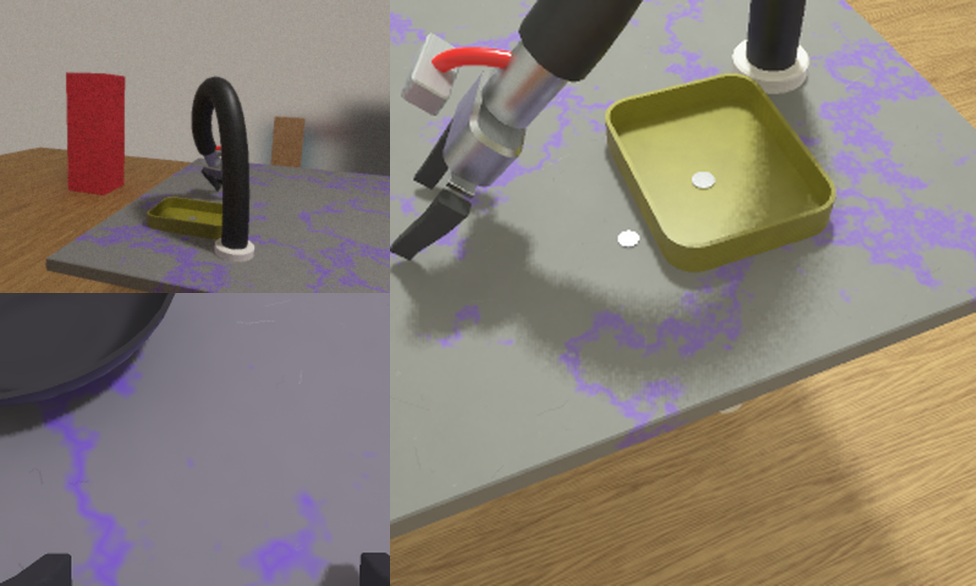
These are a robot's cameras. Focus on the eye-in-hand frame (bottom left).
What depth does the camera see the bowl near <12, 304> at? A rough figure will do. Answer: That's 25 cm.
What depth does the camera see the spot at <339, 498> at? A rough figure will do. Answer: That's 17 cm.
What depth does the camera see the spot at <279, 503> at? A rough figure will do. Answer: That's 17 cm.
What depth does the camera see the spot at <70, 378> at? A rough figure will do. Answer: That's 17 cm.
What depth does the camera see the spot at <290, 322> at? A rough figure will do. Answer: That's 23 cm.
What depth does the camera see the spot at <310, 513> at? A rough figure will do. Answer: That's 17 cm.
